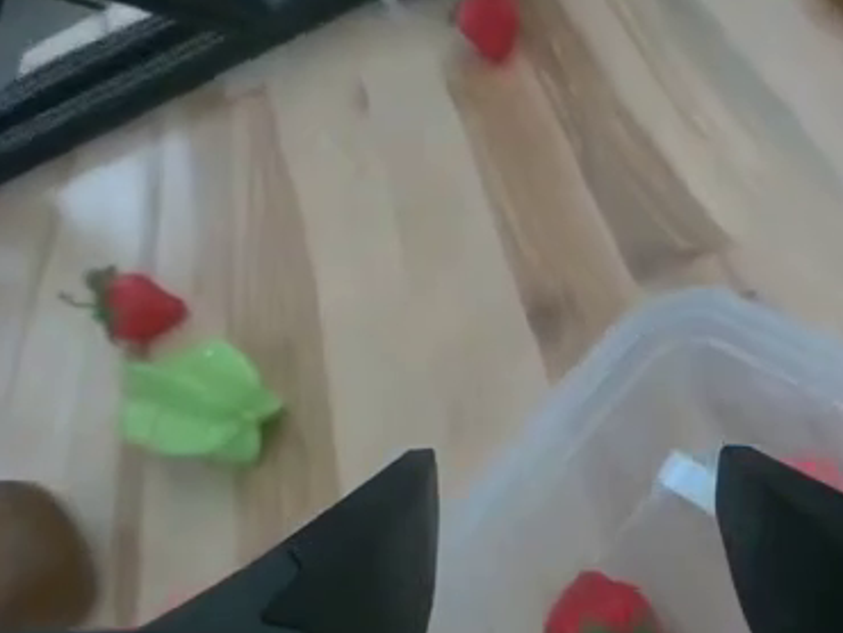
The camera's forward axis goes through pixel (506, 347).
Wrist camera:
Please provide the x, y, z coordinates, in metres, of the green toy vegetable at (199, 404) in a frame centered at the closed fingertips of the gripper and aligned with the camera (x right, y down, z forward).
(-0.126, 0.002, 0.167)
